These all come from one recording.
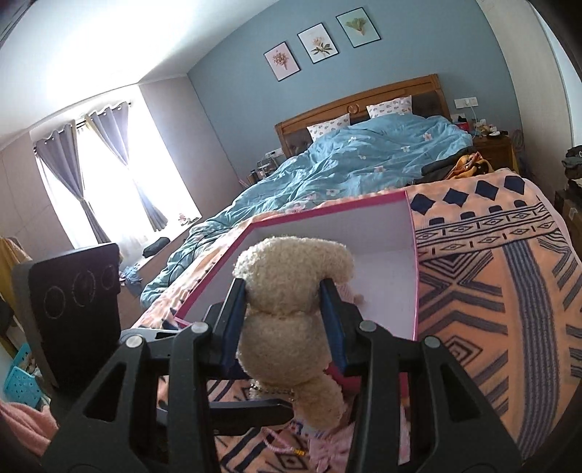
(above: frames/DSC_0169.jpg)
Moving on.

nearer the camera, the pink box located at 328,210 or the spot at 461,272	The spot at 461,272
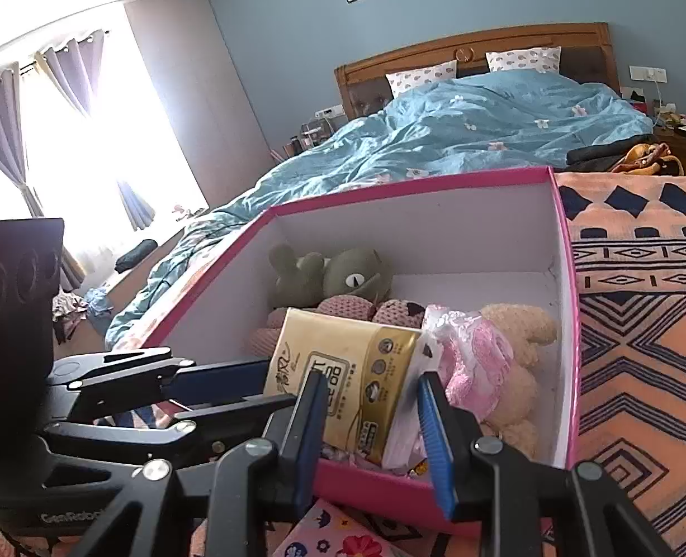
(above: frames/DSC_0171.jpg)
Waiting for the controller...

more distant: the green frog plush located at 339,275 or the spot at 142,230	The spot at 142,230
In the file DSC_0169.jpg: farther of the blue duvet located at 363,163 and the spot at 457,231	The blue duvet located at 363,163
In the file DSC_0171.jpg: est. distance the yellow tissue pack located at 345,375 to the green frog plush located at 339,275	18.7 cm
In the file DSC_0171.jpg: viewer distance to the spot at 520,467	6.3 cm
